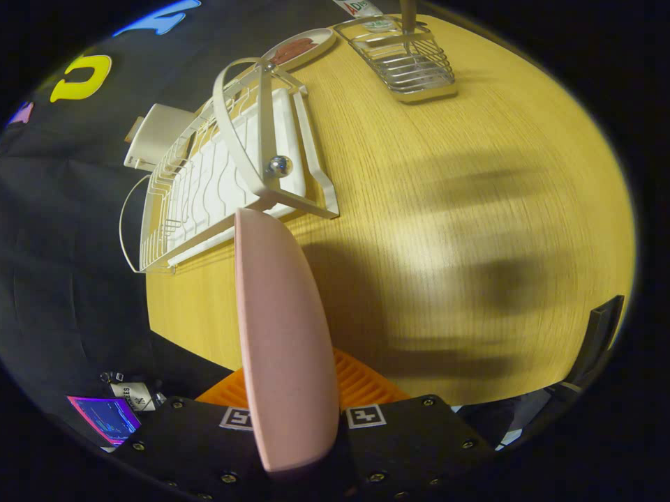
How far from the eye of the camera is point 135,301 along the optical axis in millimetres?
710

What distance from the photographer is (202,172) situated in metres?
0.355

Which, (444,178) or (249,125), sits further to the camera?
(249,125)

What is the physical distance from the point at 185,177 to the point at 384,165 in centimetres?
42.5

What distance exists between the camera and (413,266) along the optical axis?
164 millimetres

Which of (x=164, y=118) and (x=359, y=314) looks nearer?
(x=359, y=314)

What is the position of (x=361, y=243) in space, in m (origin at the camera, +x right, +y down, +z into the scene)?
(0.022, -0.007, 0.189)

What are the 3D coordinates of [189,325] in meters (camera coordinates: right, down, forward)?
(-0.263, 0.156, 0.337)

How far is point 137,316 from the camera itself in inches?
27.57

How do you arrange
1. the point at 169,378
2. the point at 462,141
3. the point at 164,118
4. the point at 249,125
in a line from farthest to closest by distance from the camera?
the point at 169,378
the point at 164,118
the point at 249,125
the point at 462,141

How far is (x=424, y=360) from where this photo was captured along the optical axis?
0.149m

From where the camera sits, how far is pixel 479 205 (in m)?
0.140

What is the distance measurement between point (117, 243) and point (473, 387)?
1.206 meters

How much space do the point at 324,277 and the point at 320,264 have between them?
0.57 inches

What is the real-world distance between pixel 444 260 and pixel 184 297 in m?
0.420

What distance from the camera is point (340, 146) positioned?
0.209m

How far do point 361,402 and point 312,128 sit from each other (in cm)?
28.7

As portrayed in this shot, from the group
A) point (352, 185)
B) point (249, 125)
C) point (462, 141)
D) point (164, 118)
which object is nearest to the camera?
point (462, 141)

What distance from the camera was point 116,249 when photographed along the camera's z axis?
660 mm

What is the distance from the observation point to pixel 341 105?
0.710ft

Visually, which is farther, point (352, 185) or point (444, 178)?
point (352, 185)

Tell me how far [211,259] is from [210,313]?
0.097 meters

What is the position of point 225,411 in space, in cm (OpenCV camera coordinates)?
(-3.8, 6.8, 5.7)
